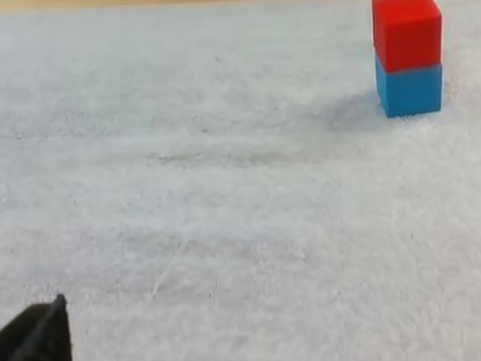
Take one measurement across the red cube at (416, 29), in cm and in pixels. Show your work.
Physical span ≈ 4.7 cm
Edges: (374, 36), (441, 26)
Apparent span = sqrt((441 - 374)^2 + (36 - 26)^2) = 68 px
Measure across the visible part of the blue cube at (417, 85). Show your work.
Physical span ≈ 4.4 cm
Edges: (377, 85), (441, 85)
Apparent span = 441 - 377 = 64 px
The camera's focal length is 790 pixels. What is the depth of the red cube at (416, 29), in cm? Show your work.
Depth = focal length * physical span / apparent span = 790 * 4.7 / 68 = 54.6 cm
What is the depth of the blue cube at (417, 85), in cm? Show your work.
Depth = focal length * physical span / apparent span = 790 * 4.4 / 64 = 54.3 cm
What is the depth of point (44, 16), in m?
0.76
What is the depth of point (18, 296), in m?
0.47
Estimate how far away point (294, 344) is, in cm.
42.5
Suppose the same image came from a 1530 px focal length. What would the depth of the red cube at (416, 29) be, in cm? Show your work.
Depth = focal length * physical span / apparent span = 1530 * 4.7 / 68 = 105.8 cm
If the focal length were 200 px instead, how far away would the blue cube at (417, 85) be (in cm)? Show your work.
Depth = focal length * physical span / apparent span = 200 * 4.4 / 64 = 13.8 cm
